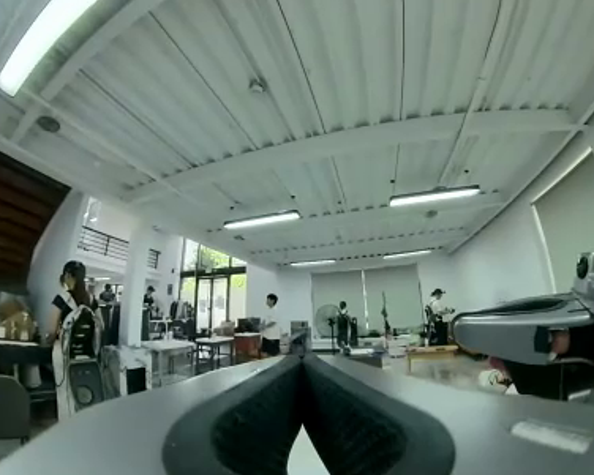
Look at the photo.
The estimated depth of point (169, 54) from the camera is 1.3 meters.
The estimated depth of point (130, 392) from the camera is 2.1 meters.
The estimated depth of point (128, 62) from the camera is 1.3 meters.
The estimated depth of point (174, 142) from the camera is 2.2 meters.
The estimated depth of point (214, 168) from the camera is 2.5 meters.
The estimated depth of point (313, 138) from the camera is 2.2 meters.
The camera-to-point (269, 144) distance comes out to 2.3 meters.
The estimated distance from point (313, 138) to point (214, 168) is 1.1 meters.
